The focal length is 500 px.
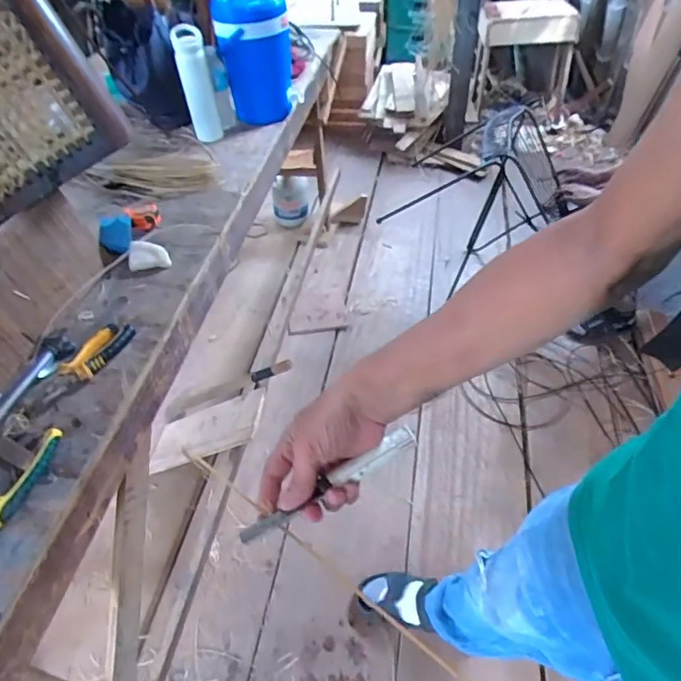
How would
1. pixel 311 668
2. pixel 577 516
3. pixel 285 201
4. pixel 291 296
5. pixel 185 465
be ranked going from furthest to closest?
pixel 285 201 → pixel 291 296 → pixel 185 465 → pixel 311 668 → pixel 577 516

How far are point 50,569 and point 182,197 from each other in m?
0.71

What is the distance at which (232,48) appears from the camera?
110.2cm

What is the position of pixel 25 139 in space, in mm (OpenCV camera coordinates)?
(-444, -284, 688)

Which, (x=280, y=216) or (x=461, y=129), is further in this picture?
(x=461, y=129)

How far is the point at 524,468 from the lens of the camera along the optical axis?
4.595ft

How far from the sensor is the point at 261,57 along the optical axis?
1.17 m

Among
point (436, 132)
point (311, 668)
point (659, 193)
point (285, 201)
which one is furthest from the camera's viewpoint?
point (436, 132)

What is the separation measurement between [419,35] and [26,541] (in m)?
2.65

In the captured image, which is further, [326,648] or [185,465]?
[185,465]

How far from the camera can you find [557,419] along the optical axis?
1469 millimetres

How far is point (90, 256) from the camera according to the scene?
820mm

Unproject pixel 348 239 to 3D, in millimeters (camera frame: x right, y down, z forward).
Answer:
(32, -404, 1996)

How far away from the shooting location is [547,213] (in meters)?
1.68

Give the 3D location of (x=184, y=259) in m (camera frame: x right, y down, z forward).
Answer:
(-0.277, -0.143, 0.873)

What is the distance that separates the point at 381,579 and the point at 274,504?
801mm

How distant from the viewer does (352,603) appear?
115.9 cm

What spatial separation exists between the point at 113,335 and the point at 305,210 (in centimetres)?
142.0

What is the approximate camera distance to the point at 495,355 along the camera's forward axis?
17.09 inches

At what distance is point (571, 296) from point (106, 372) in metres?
0.61

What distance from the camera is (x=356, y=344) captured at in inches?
64.99

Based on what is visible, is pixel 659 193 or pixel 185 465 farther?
pixel 185 465

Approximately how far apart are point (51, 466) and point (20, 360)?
197 mm
